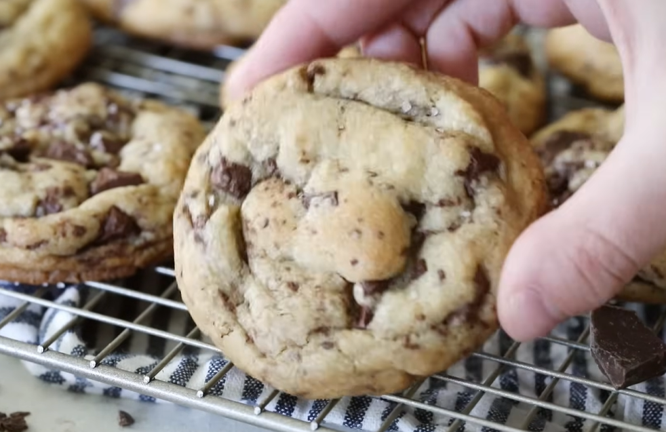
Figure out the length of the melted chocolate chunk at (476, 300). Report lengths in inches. That's around 0.6 in.
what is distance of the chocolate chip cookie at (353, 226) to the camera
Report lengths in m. Its depth is about 0.315 m.
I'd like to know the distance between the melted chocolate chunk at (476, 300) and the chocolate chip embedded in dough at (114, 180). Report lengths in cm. It comes to 13.9 cm.
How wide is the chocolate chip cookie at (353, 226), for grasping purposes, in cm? Best guess: 8.8 cm.
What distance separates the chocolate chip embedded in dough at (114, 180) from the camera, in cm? I'd say 40.6 cm.
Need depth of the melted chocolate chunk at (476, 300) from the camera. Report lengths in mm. Approximately 312 mm.
